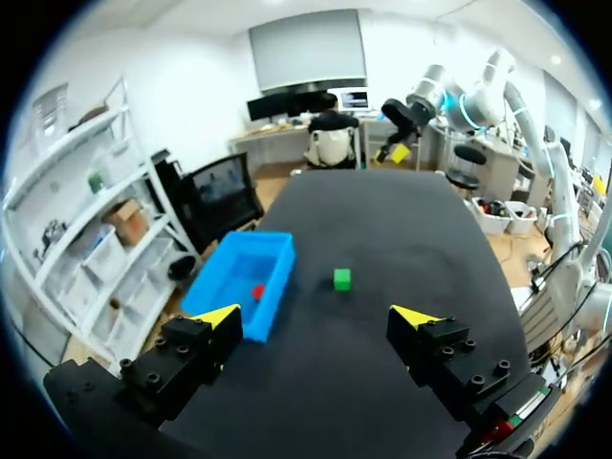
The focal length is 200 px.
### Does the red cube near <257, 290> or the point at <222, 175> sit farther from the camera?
The point at <222, 175>

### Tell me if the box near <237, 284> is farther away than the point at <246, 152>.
No

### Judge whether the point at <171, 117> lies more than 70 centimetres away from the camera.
Yes

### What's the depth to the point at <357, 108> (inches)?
About 99.8 inches

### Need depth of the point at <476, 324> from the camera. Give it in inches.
About 10.2 inches

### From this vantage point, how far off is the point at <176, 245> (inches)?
About 55.9 inches

